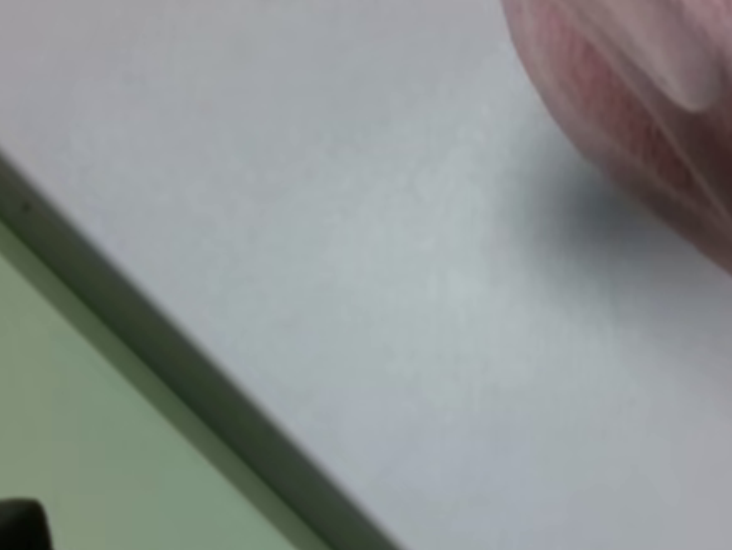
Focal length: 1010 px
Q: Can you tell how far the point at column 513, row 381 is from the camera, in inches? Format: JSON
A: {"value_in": 8.3}
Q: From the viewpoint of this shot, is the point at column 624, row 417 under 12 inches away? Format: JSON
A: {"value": true}
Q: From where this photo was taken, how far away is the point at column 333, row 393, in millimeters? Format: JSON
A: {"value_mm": 224}
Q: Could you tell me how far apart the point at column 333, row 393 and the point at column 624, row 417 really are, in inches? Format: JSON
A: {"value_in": 2.5}
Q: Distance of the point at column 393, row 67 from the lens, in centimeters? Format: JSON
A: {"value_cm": 20.3}
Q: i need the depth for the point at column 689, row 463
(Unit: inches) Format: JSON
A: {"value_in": 7.9}
